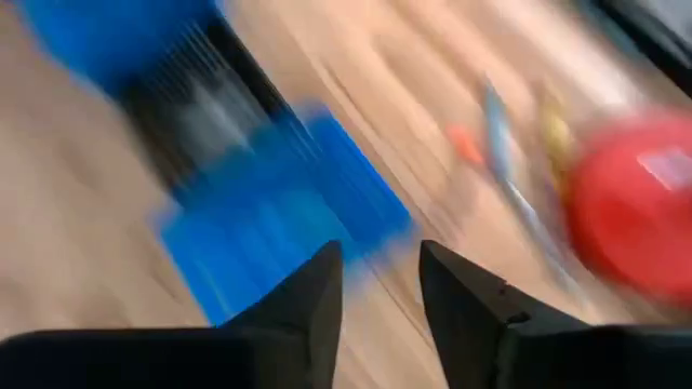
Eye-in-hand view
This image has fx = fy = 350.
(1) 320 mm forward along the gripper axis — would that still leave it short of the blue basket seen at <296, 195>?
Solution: No
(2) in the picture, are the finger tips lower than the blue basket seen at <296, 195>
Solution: Yes
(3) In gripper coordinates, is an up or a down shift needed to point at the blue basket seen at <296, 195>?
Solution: Down
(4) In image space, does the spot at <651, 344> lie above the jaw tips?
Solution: No
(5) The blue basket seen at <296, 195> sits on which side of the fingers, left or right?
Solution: Left
